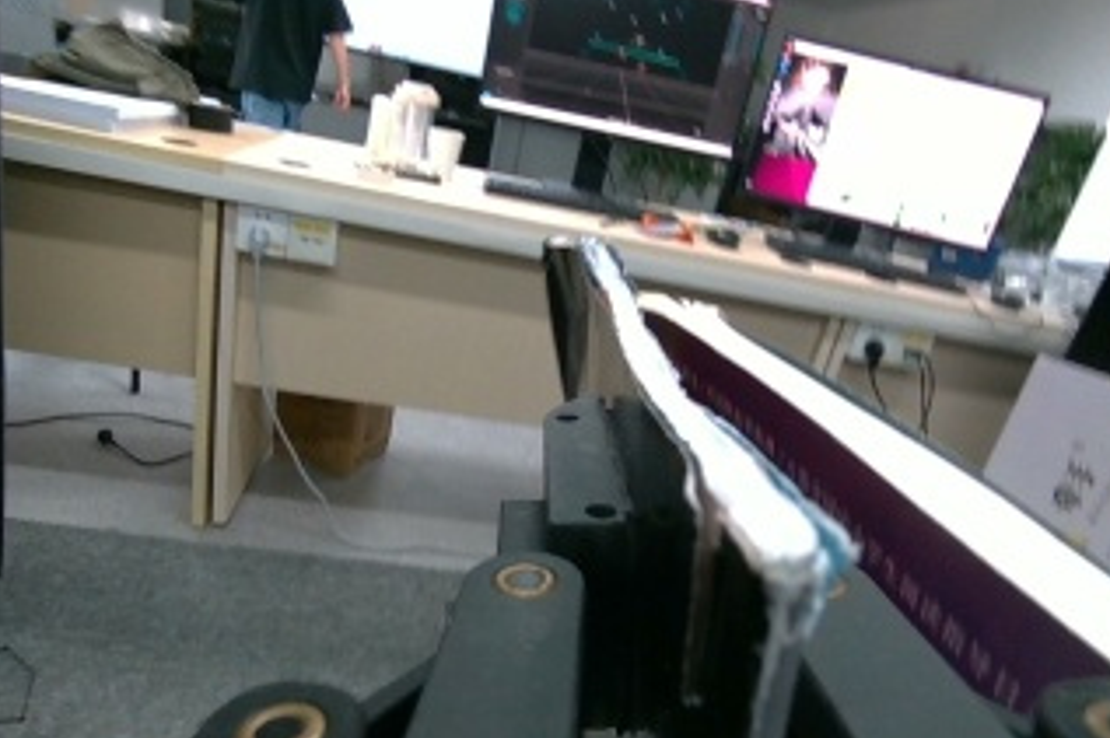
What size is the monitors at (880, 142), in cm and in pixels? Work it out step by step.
True span ≈ 56.7 cm
Opposite edges: (765, 115), (1017, 176)
Span in pixels = sqrt((1017 - 765)^2 + (176 - 115)^2) = 259 px
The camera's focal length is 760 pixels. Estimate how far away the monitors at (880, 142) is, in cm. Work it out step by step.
Depth = focal length * true span / span in pixels = 760 * 56.7 / 259 = 166.4 cm
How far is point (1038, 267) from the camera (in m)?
1.790
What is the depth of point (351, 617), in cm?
139.1
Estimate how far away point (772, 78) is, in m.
1.657
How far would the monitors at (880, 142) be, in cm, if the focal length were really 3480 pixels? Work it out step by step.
Depth = focal length * true span / span in pixels = 3480 * 56.7 / 259 = 761.8 cm
